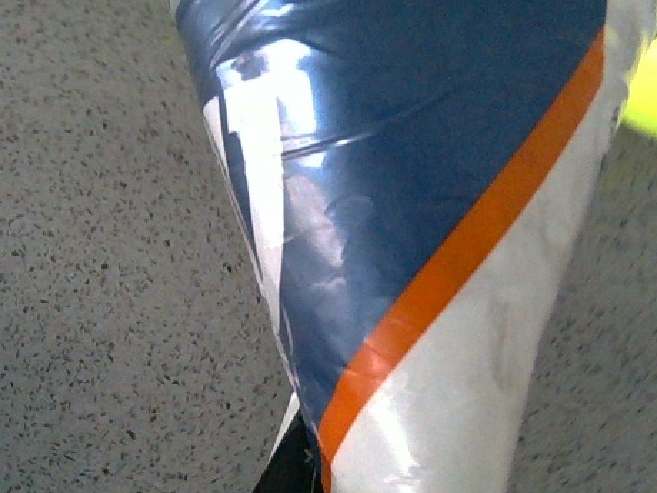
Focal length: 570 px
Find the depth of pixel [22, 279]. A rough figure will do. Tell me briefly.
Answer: Estimated at 22 cm.
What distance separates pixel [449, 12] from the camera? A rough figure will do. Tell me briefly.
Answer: Estimated at 7 cm.
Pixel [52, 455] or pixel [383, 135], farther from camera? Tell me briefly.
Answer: Pixel [52, 455] is further.
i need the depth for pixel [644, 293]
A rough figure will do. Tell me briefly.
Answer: Estimated at 21 cm.
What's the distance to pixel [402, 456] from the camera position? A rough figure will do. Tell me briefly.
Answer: It's roughly 6 cm from the lens.
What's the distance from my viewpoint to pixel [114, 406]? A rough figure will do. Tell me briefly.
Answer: Roughly 21 cm from the viewpoint.
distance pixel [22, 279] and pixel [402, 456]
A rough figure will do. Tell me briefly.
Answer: About 20 cm, straight-line.
